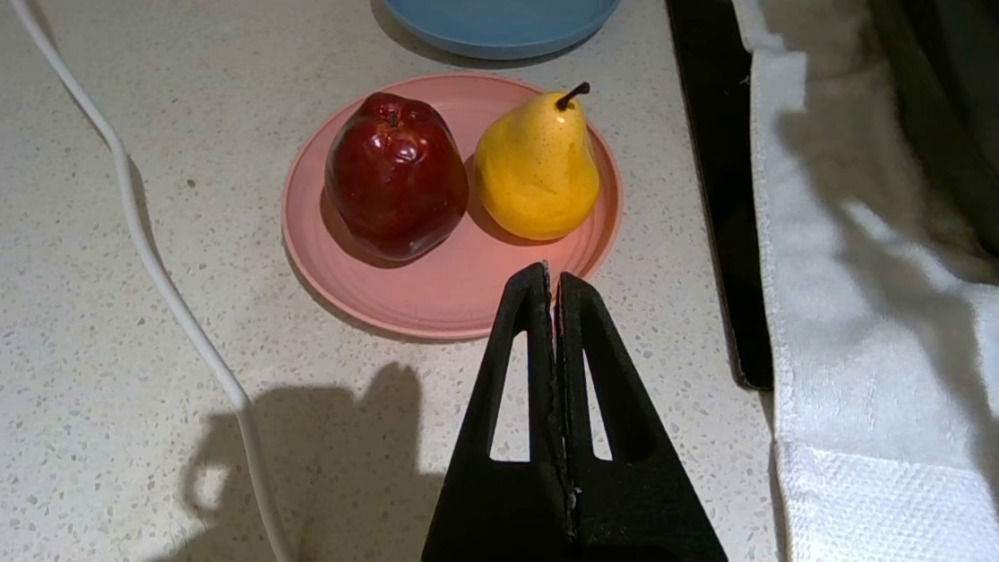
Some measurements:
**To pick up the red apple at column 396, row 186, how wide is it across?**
2.8 inches

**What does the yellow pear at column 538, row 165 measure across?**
2.5 inches

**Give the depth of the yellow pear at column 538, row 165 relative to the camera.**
11.3 inches

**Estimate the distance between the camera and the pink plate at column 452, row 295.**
12.5 inches

